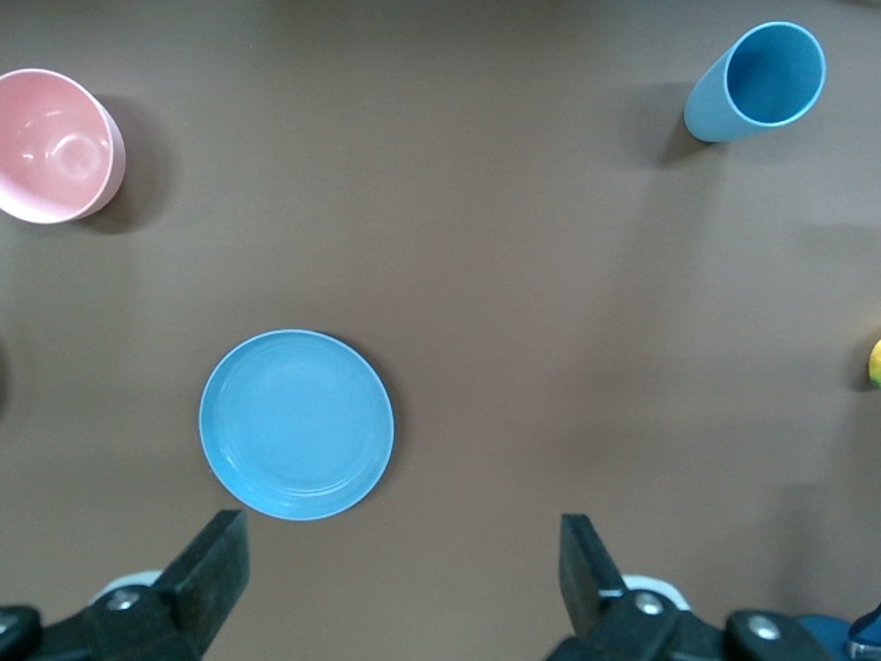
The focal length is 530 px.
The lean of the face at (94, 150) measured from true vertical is 83°.
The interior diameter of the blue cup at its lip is 7.5 cm.
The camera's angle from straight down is 7°.
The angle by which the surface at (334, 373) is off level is 6°.
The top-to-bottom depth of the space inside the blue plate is 1.6 cm.
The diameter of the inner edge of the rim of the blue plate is 18.8 cm.
